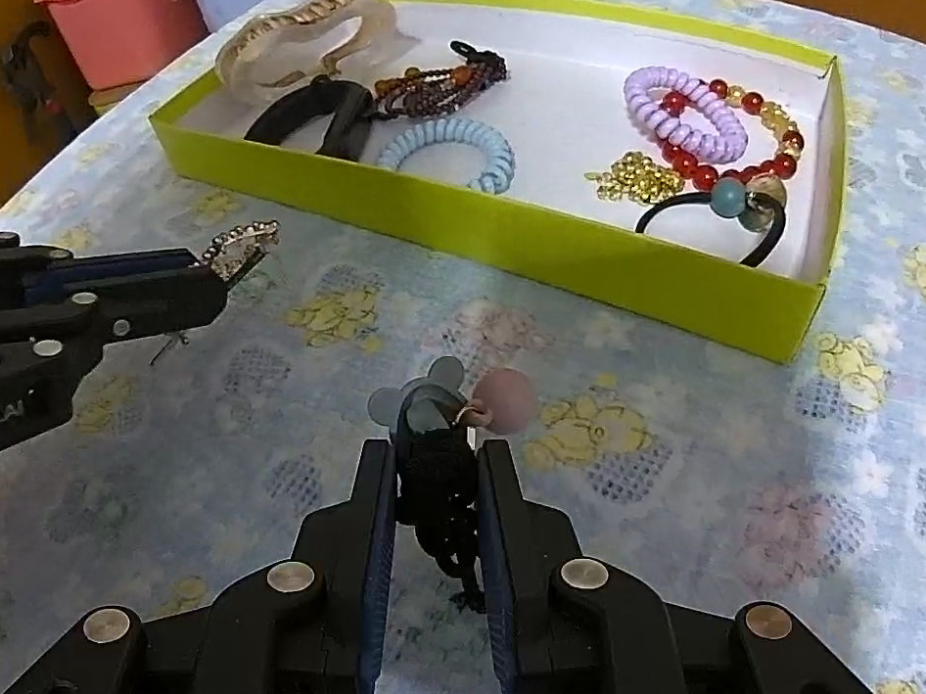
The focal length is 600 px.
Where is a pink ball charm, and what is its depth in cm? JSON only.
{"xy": [505, 401], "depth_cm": 13.5}
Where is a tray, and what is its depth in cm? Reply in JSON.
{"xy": [484, 230], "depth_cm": 18.2}
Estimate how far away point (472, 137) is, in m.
0.234
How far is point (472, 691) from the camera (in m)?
0.114
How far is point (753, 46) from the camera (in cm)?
22.0
